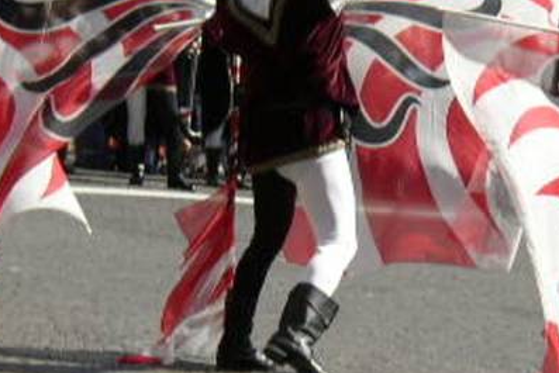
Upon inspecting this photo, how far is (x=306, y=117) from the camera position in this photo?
1061 cm

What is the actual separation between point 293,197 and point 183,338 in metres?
0.80

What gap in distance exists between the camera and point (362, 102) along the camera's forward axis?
1134 cm

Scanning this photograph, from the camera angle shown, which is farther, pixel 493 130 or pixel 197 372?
pixel 197 372

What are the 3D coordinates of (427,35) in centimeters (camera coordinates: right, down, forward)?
(60, -61, 1118)

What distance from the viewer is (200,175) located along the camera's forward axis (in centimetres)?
2312

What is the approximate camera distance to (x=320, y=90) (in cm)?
1061

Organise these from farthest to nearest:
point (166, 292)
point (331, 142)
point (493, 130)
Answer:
point (166, 292) → point (331, 142) → point (493, 130)

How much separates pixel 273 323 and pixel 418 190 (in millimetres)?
1666

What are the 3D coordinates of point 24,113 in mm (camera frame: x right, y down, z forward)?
(-1140, -328, 12450)

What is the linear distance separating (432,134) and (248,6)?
3.78 ft

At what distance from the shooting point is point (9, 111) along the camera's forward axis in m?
12.5

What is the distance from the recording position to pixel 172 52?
12.3 metres

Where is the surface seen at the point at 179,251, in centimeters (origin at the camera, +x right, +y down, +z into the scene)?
(-58, 37, 1601)

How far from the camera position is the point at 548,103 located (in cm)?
896

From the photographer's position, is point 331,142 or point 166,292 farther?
point 166,292

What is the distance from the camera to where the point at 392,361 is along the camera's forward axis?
1180 cm

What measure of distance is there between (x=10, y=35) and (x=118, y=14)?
1.75 ft

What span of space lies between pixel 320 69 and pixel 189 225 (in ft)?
4.06

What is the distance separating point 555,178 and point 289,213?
221 cm

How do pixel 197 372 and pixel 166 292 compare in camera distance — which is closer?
pixel 197 372

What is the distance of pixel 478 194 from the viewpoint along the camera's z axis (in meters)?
11.4

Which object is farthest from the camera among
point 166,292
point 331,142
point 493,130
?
point 166,292
